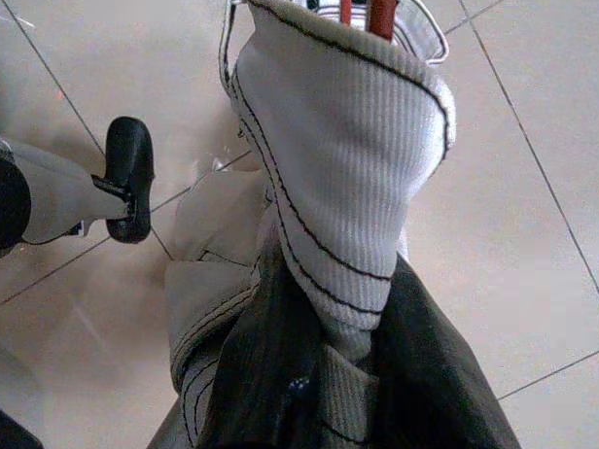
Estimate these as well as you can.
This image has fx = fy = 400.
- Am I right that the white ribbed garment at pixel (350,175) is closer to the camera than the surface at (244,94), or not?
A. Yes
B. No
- A.
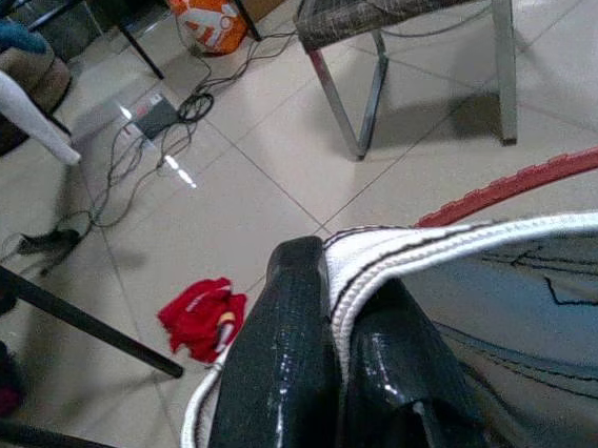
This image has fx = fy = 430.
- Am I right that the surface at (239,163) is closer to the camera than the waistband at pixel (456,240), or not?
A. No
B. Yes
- A.
